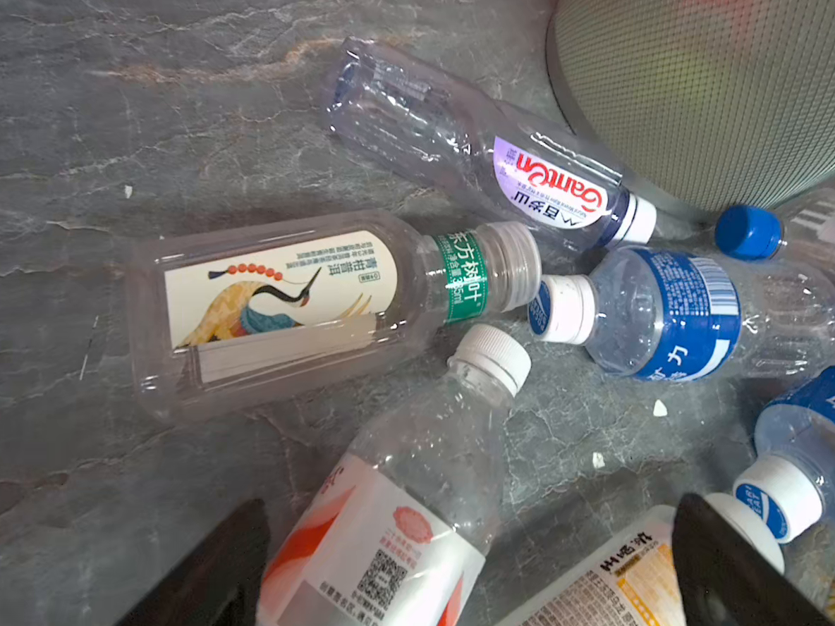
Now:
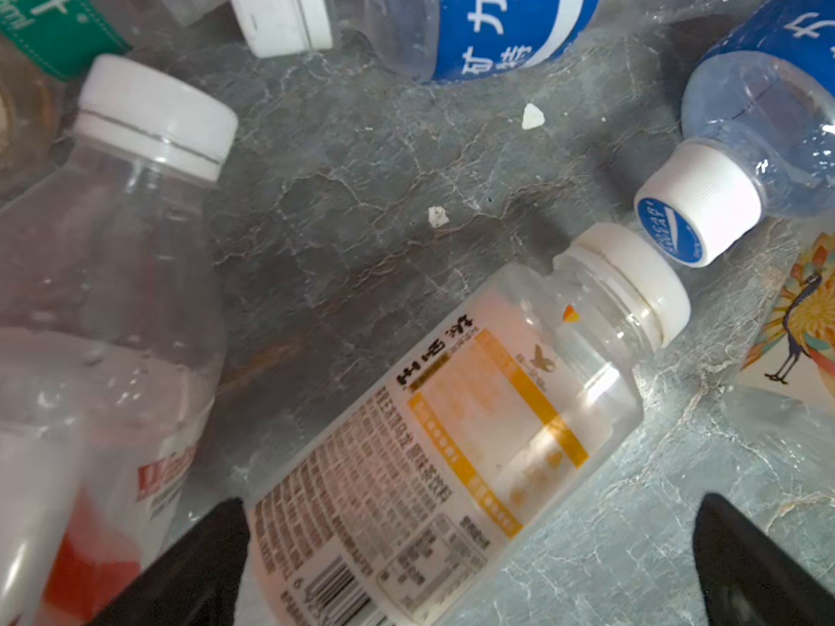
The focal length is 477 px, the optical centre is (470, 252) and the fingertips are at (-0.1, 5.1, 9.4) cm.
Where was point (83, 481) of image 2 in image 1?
[463, 568]
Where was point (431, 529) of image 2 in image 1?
out of view
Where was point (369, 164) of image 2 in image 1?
[561, 412]
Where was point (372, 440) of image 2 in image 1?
[595, 604]
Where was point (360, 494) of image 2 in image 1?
out of view
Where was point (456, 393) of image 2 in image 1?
[651, 583]
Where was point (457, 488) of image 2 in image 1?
out of view
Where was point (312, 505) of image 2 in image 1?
out of view
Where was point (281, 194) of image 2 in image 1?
[507, 417]
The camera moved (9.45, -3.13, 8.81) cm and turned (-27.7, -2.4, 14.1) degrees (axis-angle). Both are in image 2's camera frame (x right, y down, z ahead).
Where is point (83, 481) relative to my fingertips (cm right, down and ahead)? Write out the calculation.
Match in image 1: (463, 568)
Lens distortion: small
Corrected for the turn = (463, 568) rotated by (27.7, 2.4, -14.1) degrees = (522, 294)
Disparity in x = 522 - 83 = 439 px
Pixels from centre = 522 - 470 = 52 px
Depth = (focal length · move right - pixels from centre · move ahead) / disparity = (477 · 9.45 - 52 · 8.81) / 439 = (4507.65 - 458.12) / 439 = 4049.53 / 439 = 9.2 cm
Right of the camera ≈ -7.5 cm
Down from the camera ≈ 4.2 cm
From the fingertips = (right, down, depth) - fingertips = (-7.5, 4.2, 9.2) - (-0.1, 5.1, 9.4) = (-7.4, -0.9, -0.2) cm
Is that point where the fingertips would close? no
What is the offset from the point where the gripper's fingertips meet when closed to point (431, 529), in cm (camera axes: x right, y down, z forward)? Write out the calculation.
Match in image 1: out of view, so can't triangulate
Depth by eye ≈ 10.9 cm
Right of the camera ≈ -0.9 cm
Down from the camera ≈ 5.9 cm
From the fingertips = (right, down, depth) - fingertips = (-0.9, 5.9, 10.9) - (-0.1, 5.1, 9.4) = (-0.8, 0.8, 1.5) cm
Is that point where the fingertips would close? maybe
